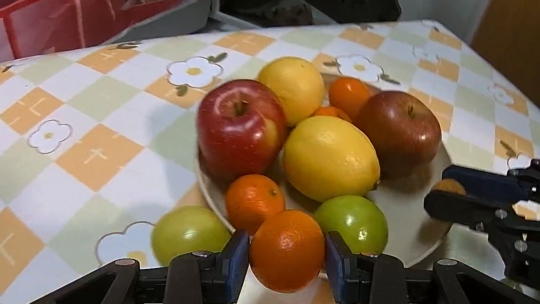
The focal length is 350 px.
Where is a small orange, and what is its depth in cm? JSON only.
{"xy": [285, 254], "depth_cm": 14.3}
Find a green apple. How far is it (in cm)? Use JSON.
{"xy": [353, 216], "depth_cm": 18.5}
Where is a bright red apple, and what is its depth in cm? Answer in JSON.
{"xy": [241, 125], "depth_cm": 20.9}
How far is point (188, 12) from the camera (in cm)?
111.9
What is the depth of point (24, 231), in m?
0.192
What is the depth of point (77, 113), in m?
0.276
